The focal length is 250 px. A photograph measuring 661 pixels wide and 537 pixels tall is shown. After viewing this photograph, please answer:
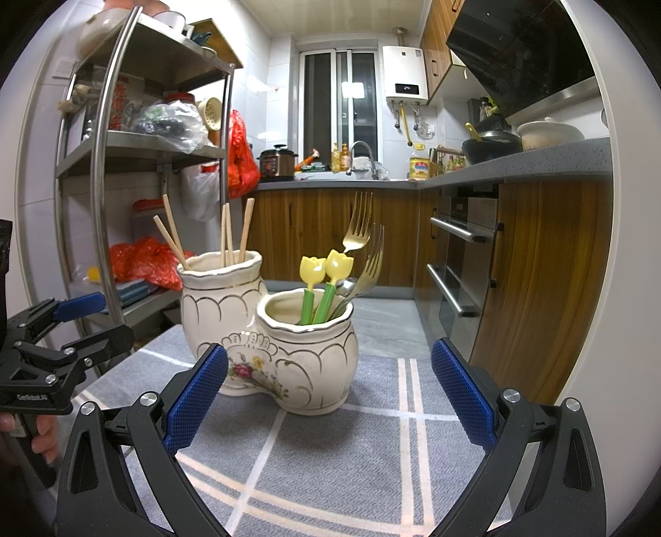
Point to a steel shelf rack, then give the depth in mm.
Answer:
(124, 165), 647 mm

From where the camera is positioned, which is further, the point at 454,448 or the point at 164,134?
the point at 164,134

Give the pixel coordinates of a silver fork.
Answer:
(371, 264)

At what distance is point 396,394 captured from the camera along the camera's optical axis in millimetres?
228

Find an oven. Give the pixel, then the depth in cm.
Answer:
(462, 256), 73.1 cm

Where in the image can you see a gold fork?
(358,225)

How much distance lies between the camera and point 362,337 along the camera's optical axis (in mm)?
1264

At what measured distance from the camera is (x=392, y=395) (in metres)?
0.227

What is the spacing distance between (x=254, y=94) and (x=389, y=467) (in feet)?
7.286

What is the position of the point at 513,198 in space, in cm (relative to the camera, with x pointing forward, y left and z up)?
(40.3, -36.8, 15.2)

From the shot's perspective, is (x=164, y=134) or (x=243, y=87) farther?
(x=243, y=87)

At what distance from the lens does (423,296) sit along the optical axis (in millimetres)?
1331

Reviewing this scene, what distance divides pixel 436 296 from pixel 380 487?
101.0cm

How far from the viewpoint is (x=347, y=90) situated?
1908 millimetres

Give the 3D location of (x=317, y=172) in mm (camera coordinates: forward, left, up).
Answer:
(2090, 125, 877)

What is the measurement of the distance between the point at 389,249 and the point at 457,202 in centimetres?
82.9

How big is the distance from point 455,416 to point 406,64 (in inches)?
90.70

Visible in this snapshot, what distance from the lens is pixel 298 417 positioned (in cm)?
20.4

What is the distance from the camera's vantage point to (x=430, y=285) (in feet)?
3.942

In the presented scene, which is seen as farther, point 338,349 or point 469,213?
point 469,213

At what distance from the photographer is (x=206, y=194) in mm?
1006
